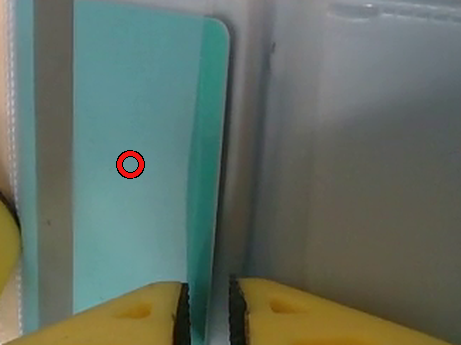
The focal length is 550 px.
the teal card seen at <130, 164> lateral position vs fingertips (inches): 0.6 to the left
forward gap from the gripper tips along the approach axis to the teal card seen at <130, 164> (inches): 0.7
